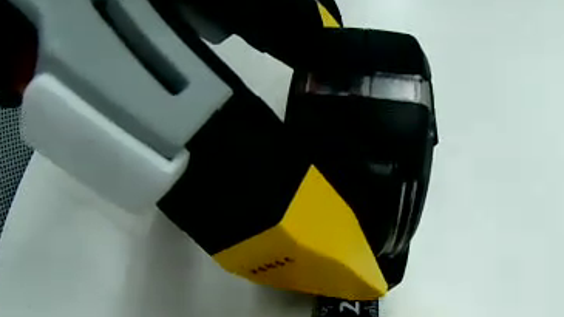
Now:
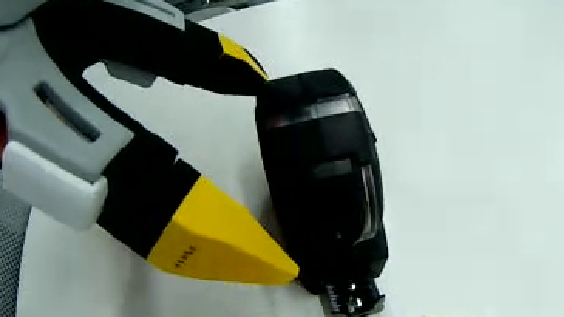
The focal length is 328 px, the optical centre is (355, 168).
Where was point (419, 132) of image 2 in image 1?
[491, 139]
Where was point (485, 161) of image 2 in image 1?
[552, 198]
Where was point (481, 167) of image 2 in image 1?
[545, 203]
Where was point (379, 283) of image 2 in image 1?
[385, 299]
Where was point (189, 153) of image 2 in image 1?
hidden
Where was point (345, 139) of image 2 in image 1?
[394, 124]
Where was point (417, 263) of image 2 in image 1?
[437, 291]
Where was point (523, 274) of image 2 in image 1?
out of view
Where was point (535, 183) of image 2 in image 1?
out of view
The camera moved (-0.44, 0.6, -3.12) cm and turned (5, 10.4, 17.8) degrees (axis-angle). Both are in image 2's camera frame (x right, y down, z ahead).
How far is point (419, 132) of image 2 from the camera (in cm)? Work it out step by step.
Match in image 1: (491, 139)
Lens distortion: too large to triangulate
Estimated depth ≈ 23.2 cm
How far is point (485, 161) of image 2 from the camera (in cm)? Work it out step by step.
Match in image 1: (552, 198)
Lens distortion: too large to triangulate
Estimated depth ≈ 21.5 cm
